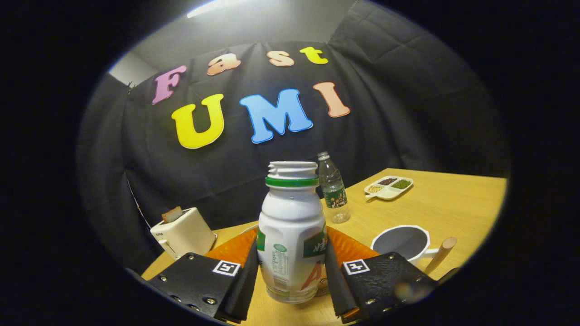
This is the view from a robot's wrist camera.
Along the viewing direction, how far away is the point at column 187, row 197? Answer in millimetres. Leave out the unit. 587
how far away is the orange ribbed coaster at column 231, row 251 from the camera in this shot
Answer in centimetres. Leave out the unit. 9
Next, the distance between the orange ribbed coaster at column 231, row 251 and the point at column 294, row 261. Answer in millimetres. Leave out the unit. 47
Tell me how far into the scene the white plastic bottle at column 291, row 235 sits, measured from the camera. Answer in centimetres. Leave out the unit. 9
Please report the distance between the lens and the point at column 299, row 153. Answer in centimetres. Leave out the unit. 71
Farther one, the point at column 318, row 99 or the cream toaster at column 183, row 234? point at column 318, row 99
